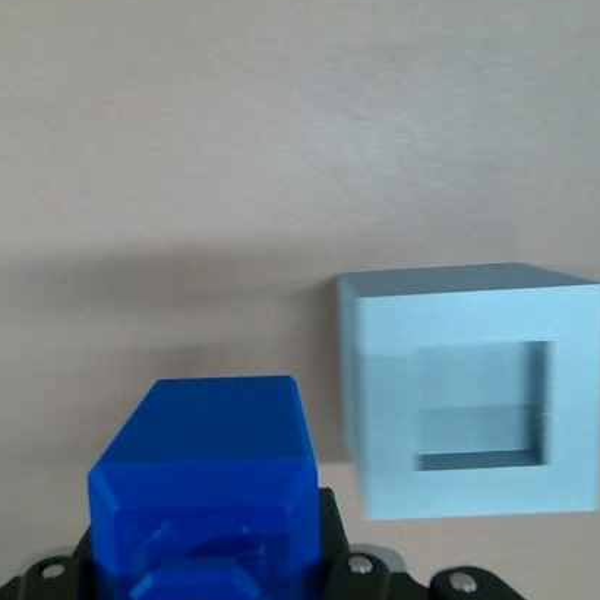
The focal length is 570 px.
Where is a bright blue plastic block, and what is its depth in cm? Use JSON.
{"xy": [204, 493], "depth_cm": 11.3}
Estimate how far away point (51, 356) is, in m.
0.30
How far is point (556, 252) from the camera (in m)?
0.28
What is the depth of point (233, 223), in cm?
28.2
